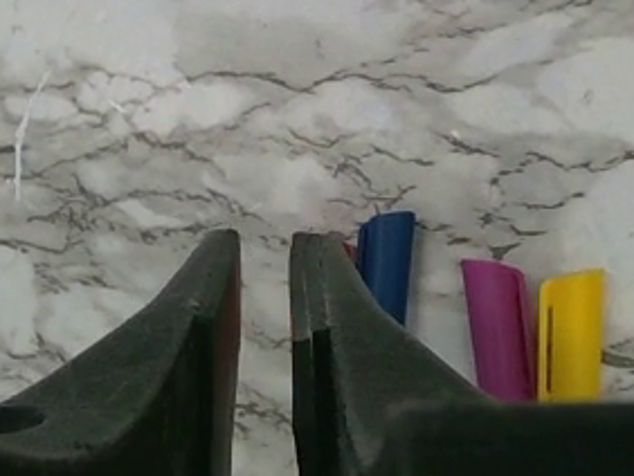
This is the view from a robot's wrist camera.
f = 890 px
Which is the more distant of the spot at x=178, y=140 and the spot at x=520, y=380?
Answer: the spot at x=178, y=140
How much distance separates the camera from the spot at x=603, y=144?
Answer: about 0.217 m
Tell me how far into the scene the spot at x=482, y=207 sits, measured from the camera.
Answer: about 0.225 m
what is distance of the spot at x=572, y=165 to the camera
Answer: about 0.219 m
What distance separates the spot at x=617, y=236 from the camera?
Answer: about 0.216 m
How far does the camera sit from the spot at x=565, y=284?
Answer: about 0.209 m
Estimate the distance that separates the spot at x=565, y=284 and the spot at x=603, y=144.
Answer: about 0.037 m
